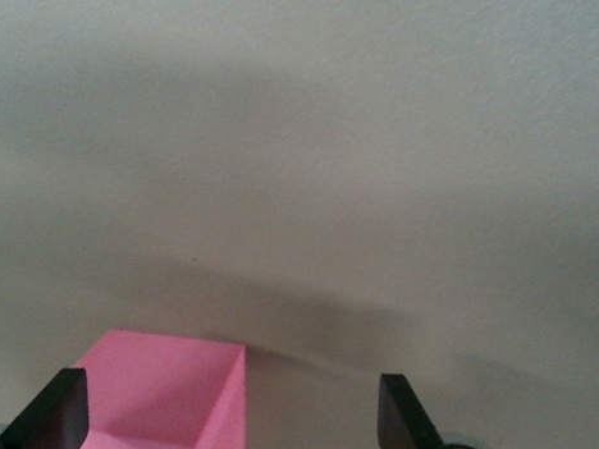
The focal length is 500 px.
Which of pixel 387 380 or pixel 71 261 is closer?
pixel 387 380

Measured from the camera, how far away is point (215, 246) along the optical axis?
0.613 ft

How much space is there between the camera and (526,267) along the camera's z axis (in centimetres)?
17.4

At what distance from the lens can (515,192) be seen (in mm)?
167

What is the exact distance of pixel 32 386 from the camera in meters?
0.221

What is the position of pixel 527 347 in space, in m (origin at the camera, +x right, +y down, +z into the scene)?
(0.081, 0.044, 0.183)

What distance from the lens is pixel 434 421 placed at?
0.650 ft

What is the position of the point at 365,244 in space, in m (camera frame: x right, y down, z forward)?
(0.023, 0.007, 0.179)

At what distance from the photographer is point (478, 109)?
0.524 feet

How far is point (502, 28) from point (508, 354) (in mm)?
112

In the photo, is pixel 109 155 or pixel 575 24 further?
pixel 109 155

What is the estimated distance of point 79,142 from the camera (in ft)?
0.593

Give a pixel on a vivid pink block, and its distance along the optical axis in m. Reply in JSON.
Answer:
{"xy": [159, 408], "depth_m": 0.161}

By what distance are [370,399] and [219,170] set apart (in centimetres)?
10.7

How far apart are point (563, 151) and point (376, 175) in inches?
2.29

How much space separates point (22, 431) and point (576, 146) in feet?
0.572

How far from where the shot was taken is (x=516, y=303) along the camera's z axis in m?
0.178
